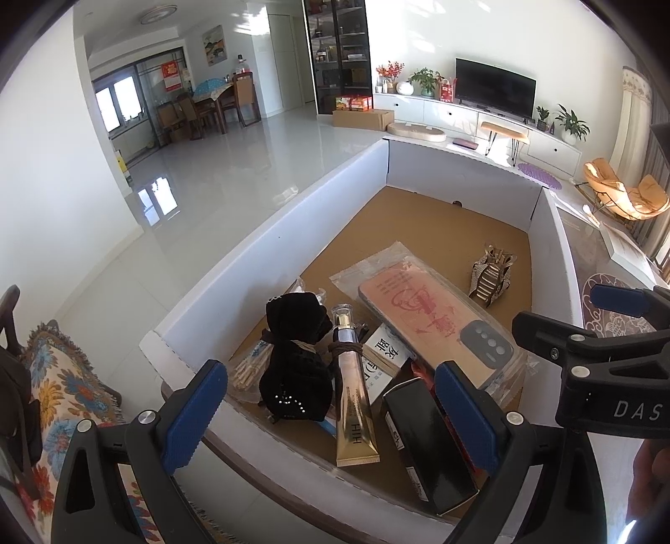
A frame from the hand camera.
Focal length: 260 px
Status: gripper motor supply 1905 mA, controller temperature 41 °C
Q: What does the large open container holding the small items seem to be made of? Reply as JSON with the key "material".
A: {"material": "cardboard"}
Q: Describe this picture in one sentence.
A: A gripper is held over an open box of small items, including a phone case in clear plastic and a gold tube, in a bright living room with a shiny tiled floor.
Q: How far away does the white cardboard box at [268, 239] sit from the point where this was shot? Reply in plain English.
A: In camera coordinates, the white cardboard box at [268, 239] has a depth of 0.23 m.
Q: What distance is the surface at [222, 102] from the camera at? Reply in plain English.
A: Along the camera's viewing axis, the surface at [222, 102] is 3.07 m out.
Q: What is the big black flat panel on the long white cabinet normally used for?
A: It is used for watching shows, films and other video.
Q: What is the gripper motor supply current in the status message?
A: 1905 mA
